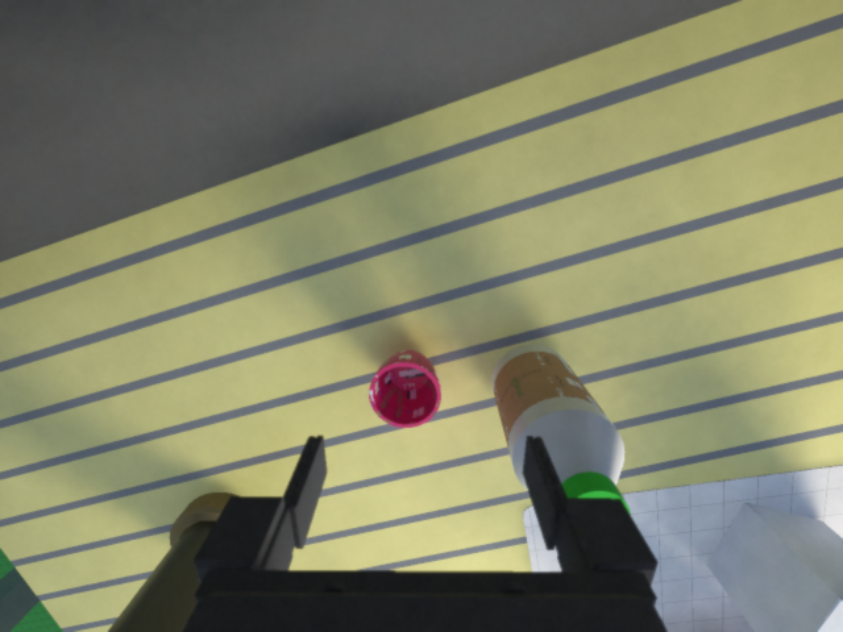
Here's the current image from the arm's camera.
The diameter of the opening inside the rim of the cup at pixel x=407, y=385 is 4.5 centimetres.
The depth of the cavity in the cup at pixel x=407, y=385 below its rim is 3.9 centimetres.
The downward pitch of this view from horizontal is 73°.
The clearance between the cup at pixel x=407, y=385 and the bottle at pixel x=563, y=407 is 4.1 centimetres.
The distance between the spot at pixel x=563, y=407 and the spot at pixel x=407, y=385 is 13.4 centimetres.
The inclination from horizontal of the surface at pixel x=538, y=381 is 90°.
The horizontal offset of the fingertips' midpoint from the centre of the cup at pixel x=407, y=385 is 5.8 centimetres.
